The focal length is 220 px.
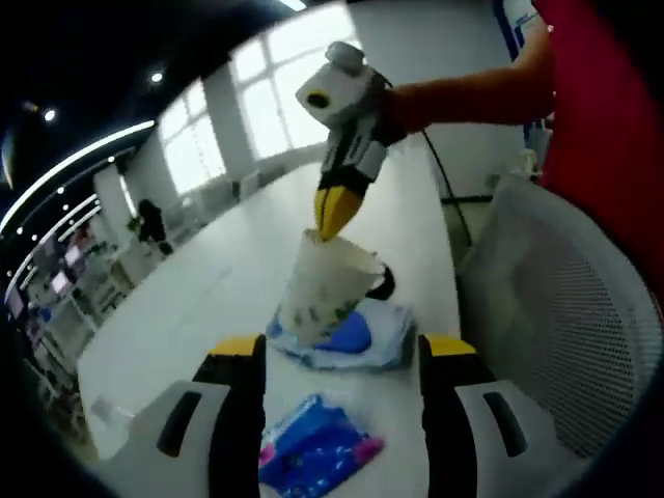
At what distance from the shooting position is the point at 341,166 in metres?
0.199

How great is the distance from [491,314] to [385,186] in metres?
0.702

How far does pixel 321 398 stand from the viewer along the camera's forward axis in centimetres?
20.5

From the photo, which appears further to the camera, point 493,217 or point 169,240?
point 169,240

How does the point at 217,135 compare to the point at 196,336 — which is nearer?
the point at 196,336

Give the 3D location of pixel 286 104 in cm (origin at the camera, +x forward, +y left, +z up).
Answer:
(222.5, 65.8, 168.8)

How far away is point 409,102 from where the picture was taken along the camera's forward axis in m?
0.213

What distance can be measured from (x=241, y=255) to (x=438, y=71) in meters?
2.334

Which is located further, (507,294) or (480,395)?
(507,294)

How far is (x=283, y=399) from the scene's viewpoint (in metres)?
0.227

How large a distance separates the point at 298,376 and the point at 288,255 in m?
0.341

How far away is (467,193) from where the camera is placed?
6.757ft

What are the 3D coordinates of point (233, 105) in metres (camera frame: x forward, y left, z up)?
(2.336, 1.482, 1.911)

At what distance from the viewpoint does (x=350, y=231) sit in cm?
58.4

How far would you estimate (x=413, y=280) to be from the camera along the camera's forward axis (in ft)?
1.197

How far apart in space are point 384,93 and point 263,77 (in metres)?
2.893

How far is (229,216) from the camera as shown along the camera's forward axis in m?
1.141

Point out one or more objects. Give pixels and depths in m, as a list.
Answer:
- blue packets (348,334): 0.289 m
